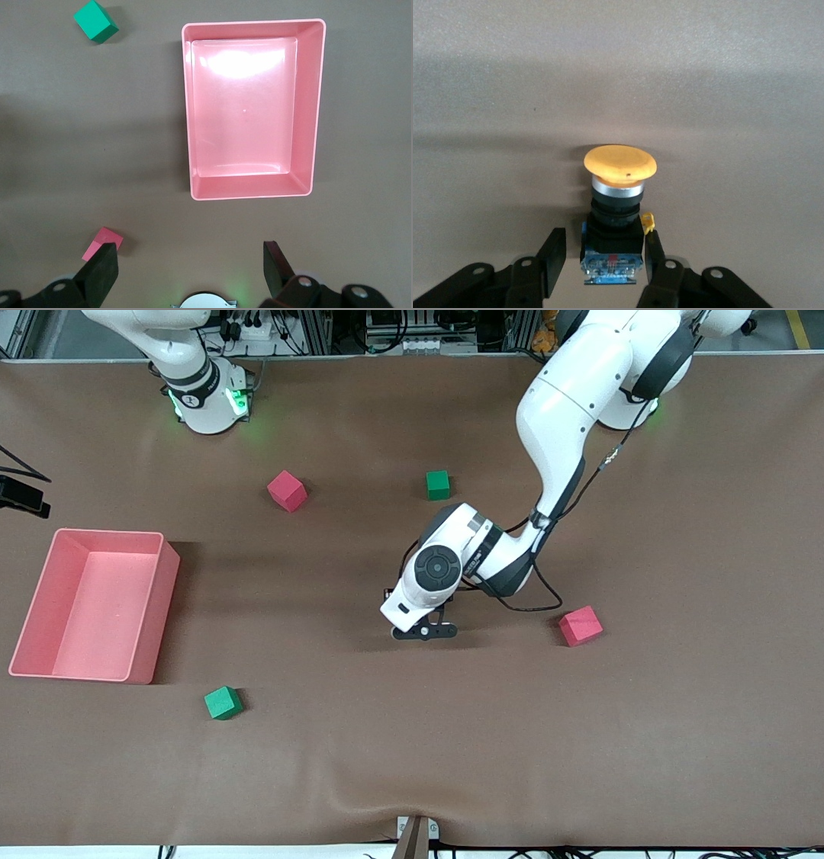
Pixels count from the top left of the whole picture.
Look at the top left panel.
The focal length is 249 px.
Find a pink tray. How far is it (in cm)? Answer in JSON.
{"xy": [315, 108], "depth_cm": 45.7}
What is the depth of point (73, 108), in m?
0.540
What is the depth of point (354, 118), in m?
0.553
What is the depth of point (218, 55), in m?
0.511
